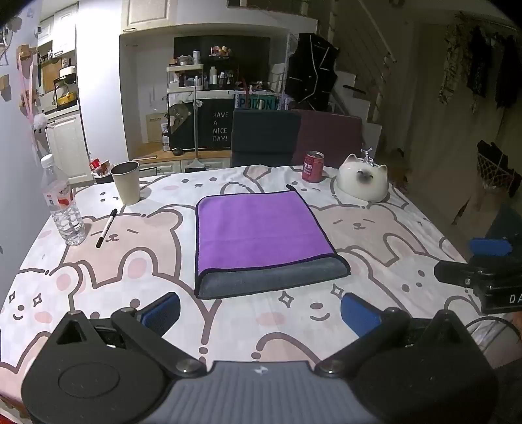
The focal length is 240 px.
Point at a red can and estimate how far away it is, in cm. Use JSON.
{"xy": [313, 166], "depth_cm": 72.4}
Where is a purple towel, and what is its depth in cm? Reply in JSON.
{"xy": [261, 228], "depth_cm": 55.5}
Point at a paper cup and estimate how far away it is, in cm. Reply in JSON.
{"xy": [126, 182], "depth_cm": 55.1}
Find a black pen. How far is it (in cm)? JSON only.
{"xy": [106, 227], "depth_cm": 51.2}
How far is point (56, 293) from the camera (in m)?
0.35
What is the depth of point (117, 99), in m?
1.58
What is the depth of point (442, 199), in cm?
220.2
